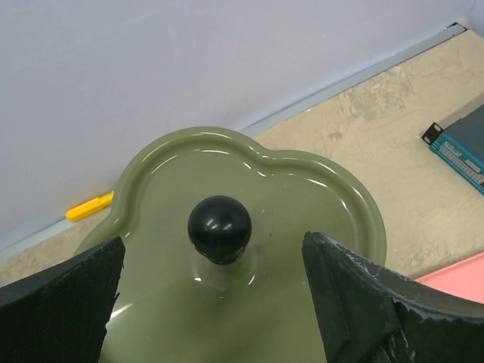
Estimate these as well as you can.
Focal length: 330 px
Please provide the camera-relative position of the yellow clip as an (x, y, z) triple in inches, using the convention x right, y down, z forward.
[-8.8, 1.3, 19.6]
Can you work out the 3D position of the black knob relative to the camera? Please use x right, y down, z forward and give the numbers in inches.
[-0.3, 0.7, 5.7]
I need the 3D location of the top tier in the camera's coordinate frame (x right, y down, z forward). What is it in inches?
[1.4, 0.3, 8.9]
